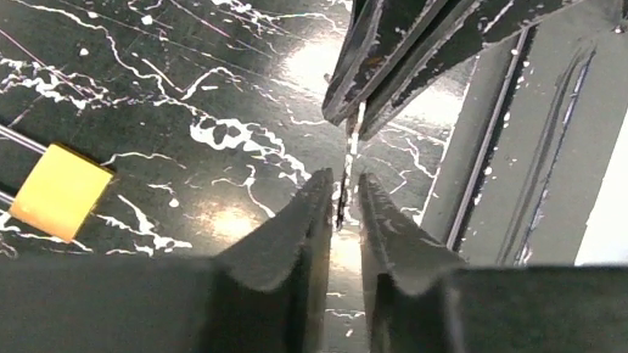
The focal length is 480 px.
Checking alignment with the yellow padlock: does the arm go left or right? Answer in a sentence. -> For alignment with the yellow padlock, the direction of travel is left.
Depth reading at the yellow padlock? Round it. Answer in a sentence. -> From the lens, the yellow padlock is about 32 cm away.
